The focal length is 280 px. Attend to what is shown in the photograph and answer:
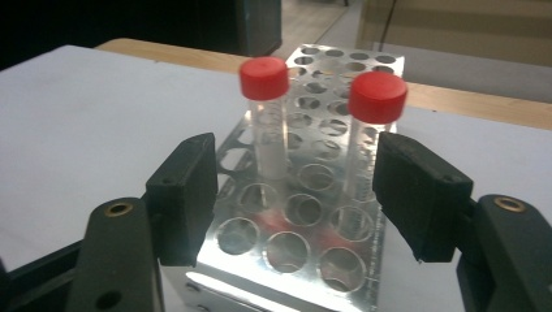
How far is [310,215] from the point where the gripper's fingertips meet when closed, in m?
0.03

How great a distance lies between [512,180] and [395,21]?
127.0 cm

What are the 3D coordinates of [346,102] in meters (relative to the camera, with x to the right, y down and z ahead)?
(0.052, -0.040, 0.208)

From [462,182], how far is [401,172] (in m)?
0.02

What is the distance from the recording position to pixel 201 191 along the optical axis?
0.277 feet

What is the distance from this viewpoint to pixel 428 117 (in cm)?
31.7

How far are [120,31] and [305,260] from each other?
1.28 metres

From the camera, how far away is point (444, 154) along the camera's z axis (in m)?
0.27

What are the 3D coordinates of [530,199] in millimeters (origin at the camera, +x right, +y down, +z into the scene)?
(209, 36, 230)

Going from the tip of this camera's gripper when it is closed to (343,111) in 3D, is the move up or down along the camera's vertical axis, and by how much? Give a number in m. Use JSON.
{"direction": "up", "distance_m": 0.038}

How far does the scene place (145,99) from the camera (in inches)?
14.20

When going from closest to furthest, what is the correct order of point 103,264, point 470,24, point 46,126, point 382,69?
point 103,264, point 382,69, point 46,126, point 470,24

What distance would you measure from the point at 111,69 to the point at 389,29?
4.181 feet

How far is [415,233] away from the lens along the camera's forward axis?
78 mm

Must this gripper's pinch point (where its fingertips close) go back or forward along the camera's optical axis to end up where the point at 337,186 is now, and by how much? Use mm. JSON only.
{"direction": "forward", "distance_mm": 36}

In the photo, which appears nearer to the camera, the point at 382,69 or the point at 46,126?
the point at 382,69

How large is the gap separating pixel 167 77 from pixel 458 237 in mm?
410

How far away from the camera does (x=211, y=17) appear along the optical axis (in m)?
1.34

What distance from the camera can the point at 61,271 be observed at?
0.204ft

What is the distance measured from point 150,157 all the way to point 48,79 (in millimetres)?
265

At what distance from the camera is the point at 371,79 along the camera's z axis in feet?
0.44

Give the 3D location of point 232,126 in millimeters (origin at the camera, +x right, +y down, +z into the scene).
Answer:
(-48, -32, 313)

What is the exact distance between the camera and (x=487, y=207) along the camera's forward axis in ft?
0.21

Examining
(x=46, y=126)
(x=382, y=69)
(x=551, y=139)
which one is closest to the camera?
(x=382, y=69)

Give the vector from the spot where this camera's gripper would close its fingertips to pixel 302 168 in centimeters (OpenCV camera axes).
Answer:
(0.6, 0.0, 4.6)

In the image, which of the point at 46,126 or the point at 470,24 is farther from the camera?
the point at 470,24

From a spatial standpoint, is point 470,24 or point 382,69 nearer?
point 382,69
